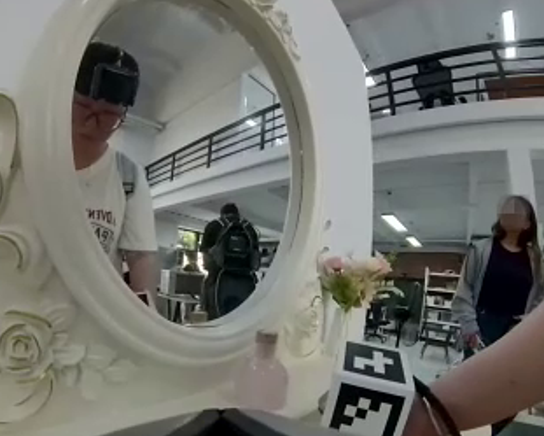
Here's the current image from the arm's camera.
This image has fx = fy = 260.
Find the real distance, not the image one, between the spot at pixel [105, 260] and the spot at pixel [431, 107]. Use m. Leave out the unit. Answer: 3.899
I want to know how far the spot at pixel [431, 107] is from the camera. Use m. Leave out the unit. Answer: 3.161
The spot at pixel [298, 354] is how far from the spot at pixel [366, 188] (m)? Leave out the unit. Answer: 0.683
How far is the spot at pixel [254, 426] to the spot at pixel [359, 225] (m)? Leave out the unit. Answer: 0.854
